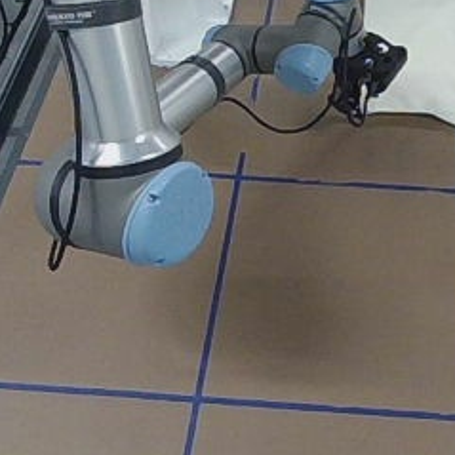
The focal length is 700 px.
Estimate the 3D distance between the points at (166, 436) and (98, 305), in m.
0.248
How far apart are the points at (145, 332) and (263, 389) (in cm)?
20.9
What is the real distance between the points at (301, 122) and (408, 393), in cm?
55.5
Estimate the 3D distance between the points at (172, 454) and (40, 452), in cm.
18.3
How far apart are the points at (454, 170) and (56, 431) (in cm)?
77.0
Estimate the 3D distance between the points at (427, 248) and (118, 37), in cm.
66.1
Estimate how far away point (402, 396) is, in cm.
102.8
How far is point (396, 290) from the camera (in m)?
1.127
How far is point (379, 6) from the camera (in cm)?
150.6
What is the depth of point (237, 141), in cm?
130.5
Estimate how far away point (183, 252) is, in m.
0.761
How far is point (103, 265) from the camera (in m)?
1.155
